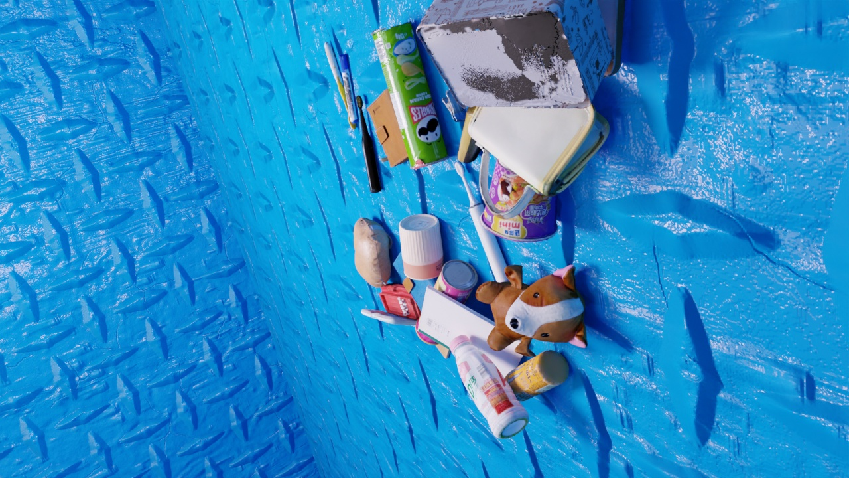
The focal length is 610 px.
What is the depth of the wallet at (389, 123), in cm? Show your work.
Opposite edges: (377, 97), (397, 165)
True size across the view ≈ 13.6 cm
Size in the image = √((397 − 377)² + (165 − 97)²) = 71 px
Depth = focal length × true size ÷ size in the image = 610 × 13.6 ÷ 71 = 116.8 cm
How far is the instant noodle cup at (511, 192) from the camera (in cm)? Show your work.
Opposite edges: (499, 162), (499, 236)
True size across the view ≈ 10.4 cm
Size in the image = 236 − 162 = 74 px
Depth = focal length × true size ÷ size in the image = 610 × 10.4 ÷ 74 = 85.7 cm
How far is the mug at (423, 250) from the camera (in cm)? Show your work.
Opposite edges: (417, 214), (425, 280)
True size across the view ≈ 13.1 cm
Size in the image = √((425 − 417)² + (280 − 214)²) = 66 px
Depth = focal length × true size ÷ size in the image = 610 × 13.1 ÷ 66 = 121.1 cm
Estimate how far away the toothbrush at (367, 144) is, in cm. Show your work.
Opposite edges: (359, 96), (377, 192)
True size across the view ≈ 20.8 cm
Size in the image = √((377 − 359)² + (192 − 96)²) = 98 px
Depth = focal length × true size ÷ size in the image = 610 × 20.8 ÷ 98 = 129.5 cm
